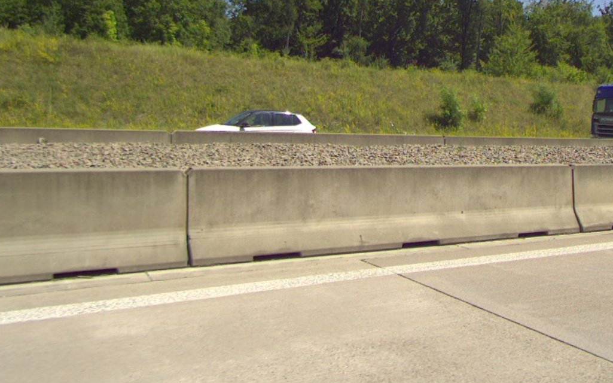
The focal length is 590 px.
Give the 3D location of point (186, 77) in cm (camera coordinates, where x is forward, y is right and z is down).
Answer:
(3379, -678, -623)

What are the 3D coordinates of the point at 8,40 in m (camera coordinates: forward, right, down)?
(31.77, -15.47, -7.64)

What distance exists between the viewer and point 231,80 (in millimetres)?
34914

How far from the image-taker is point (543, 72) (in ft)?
164

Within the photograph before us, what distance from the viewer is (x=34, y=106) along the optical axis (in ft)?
92.3

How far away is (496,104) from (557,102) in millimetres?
5821

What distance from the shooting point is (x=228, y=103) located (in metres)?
32.9

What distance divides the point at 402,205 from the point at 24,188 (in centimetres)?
439

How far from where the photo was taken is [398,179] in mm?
7743

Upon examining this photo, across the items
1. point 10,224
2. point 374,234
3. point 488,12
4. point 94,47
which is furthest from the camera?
point 488,12

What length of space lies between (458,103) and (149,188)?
33.9 metres

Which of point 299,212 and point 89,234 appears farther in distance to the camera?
point 299,212

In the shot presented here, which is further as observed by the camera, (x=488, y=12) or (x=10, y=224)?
(x=488, y=12)

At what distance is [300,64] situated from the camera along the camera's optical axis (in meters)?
39.0

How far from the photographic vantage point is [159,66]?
3406 centimetres

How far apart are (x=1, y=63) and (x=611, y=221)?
29.9 m

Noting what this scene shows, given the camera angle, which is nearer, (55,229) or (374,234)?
(55,229)

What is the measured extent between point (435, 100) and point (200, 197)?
110ft

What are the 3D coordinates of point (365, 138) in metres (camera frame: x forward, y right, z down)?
(11.78, 1.19, -1.02)

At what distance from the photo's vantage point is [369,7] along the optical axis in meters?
74.2

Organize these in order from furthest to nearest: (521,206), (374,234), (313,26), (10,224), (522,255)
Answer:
1. (313,26)
2. (521,206)
3. (374,234)
4. (522,255)
5. (10,224)

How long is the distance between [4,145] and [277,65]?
1213 inches

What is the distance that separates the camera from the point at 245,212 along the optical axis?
6930mm
